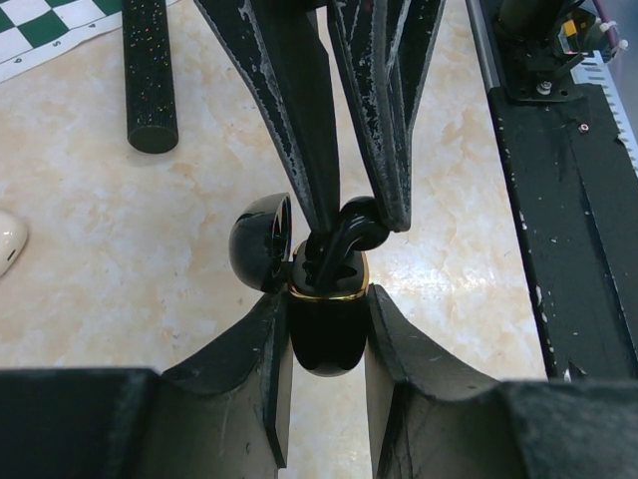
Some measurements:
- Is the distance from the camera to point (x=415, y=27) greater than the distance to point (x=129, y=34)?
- No
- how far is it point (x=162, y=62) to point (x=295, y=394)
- 29.2 cm
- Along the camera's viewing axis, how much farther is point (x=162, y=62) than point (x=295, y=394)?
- 7.7 cm
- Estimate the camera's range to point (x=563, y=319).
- 32.0 cm
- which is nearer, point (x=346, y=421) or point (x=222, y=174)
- Point (x=346, y=421)
